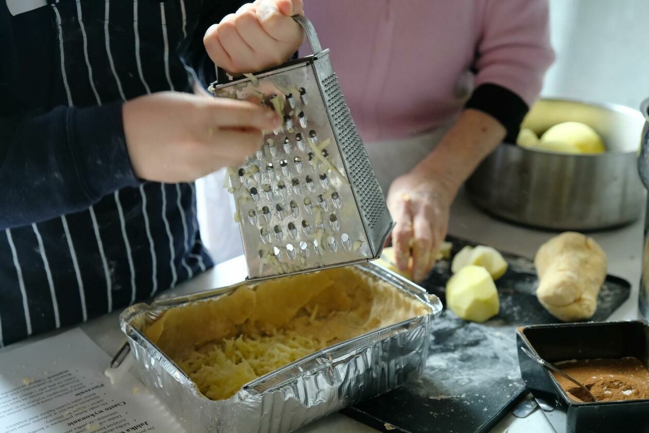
### How far away does the ball of dough at (569,276) sit from the point where this was shot (centimetres)? Leave out the unit.
104.4

### For this image, determine the depth of the peeled apple in bowl at (575,137). (Unit: centimetres) Leave out the unit.
128.8

### what depth is the metal bowl at (566,174) at
(Unit: centimetres) Leave out the unit.
120.9

### How far back from the lens is the black knit cuff at (500,107) (centimetres)? Leave out the unit.
121.9

### Is point (101,162) more distant from the camera than 160 centimetres? Yes or no?
no

